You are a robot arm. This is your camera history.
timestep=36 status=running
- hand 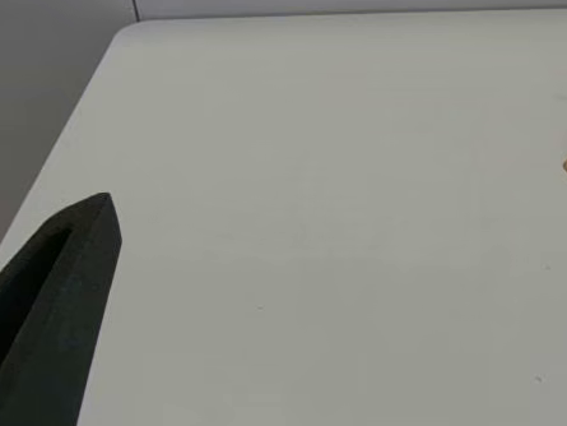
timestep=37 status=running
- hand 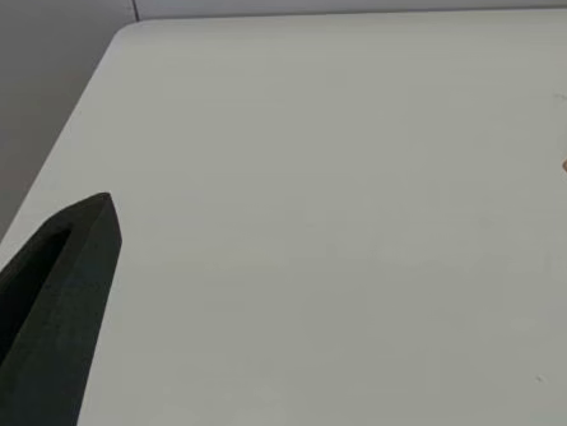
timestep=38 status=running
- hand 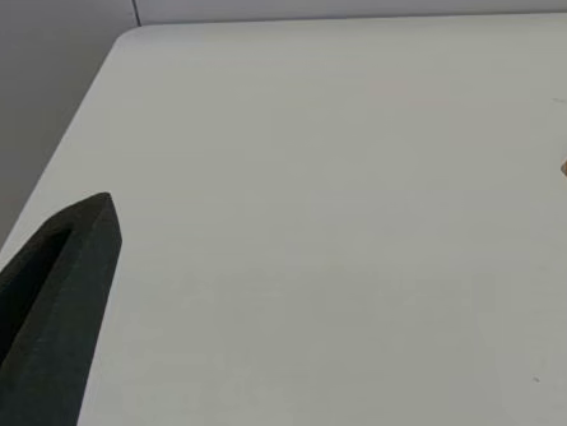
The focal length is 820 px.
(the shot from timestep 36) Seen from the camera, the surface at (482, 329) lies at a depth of 43 cm.
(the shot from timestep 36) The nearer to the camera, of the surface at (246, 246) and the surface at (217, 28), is the surface at (246, 246).
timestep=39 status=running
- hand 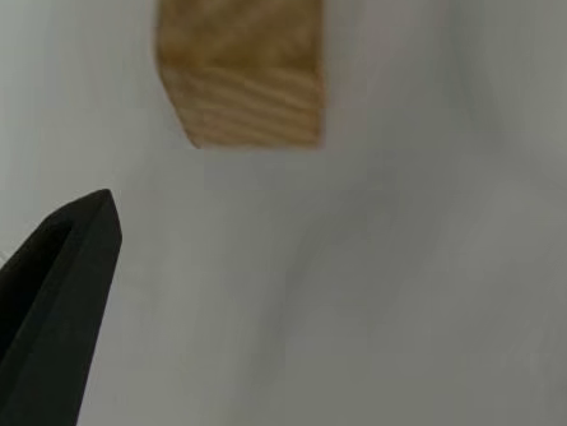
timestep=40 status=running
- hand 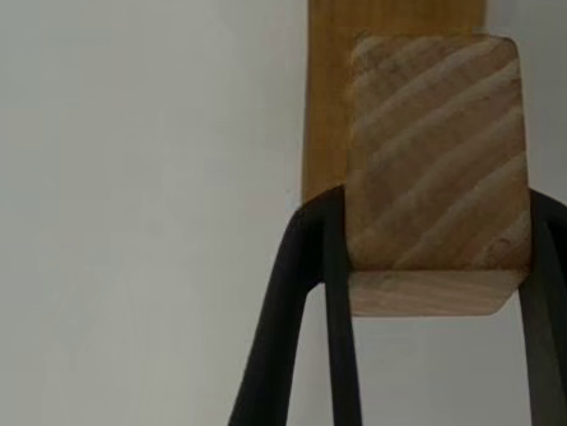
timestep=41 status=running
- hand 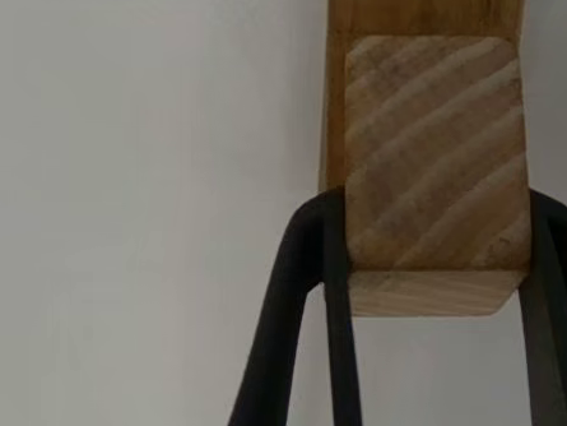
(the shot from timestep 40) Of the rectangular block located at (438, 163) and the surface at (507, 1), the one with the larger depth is the surface at (507, 1).
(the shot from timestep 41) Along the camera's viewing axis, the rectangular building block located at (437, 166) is 11 cm out.
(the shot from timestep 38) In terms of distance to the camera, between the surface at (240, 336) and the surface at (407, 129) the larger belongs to the surface at (407, 129).
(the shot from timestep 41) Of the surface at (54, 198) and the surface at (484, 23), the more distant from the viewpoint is the surface at (54, 198).
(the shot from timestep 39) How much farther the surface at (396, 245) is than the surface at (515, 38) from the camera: 2 cm.
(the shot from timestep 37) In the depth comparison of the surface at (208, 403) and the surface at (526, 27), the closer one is the surface at (208, 403).
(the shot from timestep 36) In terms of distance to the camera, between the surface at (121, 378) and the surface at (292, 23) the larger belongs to the surface at (292, 23).
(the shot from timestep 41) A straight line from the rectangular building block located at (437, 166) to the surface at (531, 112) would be 7 cm long.
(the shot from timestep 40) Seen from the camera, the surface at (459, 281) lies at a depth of 11 cm.
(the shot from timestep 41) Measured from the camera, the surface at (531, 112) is 17 cm away.
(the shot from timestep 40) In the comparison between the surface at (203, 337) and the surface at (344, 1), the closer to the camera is the surface at (344, 1).
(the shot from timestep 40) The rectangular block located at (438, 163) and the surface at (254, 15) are 8 cm apart.
